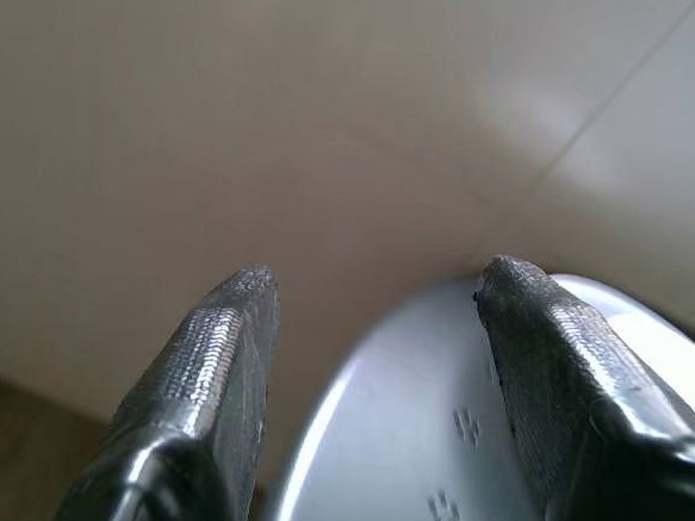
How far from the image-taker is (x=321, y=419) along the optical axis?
0.21 metres

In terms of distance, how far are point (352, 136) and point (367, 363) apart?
0.795 feet

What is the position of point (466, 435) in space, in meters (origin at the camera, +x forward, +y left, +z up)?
(0.240, -0.059, -0.086)

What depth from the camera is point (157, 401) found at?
6.1 centimetres

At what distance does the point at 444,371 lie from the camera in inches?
10.55

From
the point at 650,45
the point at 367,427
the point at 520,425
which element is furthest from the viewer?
the point at 650,45

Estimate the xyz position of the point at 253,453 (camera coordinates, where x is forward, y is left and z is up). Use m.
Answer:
(0.077, 0.015, -0.031)

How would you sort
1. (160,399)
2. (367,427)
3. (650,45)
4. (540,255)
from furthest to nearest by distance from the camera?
(540,255), (650,45), (367,427), (160,399)

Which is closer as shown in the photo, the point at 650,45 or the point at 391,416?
the point at 391,416

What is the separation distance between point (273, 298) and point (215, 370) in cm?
3.7

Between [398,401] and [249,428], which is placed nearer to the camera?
[249,428]

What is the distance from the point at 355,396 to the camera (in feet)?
0.75

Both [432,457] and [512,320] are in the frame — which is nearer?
[512,320]

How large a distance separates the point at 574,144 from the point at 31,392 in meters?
0.96

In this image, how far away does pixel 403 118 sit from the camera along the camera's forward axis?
16.14 inches

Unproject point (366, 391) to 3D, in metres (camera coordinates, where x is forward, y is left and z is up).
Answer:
(0.234, -0.009, -0.063)

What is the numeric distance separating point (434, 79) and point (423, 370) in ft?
0.80

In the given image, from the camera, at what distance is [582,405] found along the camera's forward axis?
63 mm

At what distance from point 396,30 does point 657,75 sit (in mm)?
202

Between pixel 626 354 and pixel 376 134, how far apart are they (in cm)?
37.7

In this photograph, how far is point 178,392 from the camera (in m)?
0.06

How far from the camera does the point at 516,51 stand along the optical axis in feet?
1.21

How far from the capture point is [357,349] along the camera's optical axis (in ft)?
0.84
